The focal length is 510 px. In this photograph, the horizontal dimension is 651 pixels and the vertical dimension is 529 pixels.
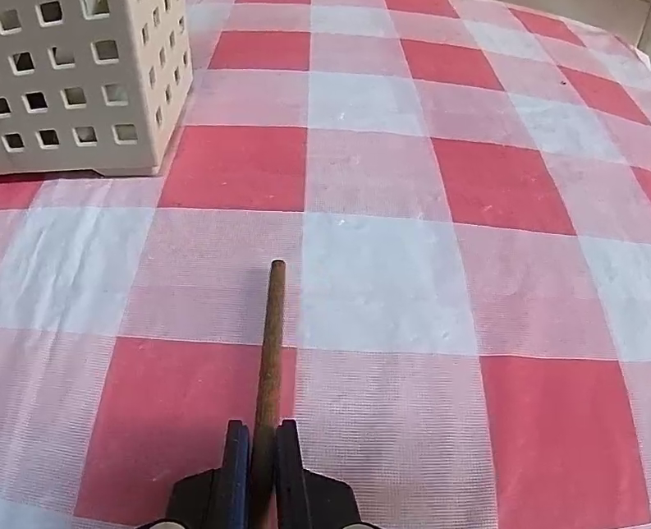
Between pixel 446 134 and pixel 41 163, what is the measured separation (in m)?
0.180

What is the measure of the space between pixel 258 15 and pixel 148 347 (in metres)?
0.264

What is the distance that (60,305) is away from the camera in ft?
0.496

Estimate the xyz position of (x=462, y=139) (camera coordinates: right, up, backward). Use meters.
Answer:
(0.065, 0.059, -0.229)

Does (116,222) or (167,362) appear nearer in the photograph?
(167,362)

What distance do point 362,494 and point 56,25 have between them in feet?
0.564

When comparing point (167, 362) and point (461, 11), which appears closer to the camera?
point (167, 362)

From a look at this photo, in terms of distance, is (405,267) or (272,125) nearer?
(405,267)

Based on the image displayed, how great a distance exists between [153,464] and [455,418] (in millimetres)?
84

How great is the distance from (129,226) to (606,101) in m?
0.293

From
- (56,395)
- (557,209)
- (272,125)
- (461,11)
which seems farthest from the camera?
(461,11)

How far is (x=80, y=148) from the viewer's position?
18.0cm

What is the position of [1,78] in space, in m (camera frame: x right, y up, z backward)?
(-0.116, 0.073, -0.150)

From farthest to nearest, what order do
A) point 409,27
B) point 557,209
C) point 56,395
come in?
point 409,27
point 557,209
point 56,395

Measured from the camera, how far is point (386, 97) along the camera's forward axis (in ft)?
0.815

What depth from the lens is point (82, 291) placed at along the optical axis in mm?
156

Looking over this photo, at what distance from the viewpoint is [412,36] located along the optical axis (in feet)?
1.008

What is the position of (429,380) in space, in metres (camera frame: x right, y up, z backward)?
(0.031, -0.033, -0.144)

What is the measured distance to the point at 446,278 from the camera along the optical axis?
17.0cm

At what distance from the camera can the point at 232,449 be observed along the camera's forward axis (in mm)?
102

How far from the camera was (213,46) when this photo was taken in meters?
0.281

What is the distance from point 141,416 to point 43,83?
0.123 meters

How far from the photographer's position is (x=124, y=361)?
0.459ft
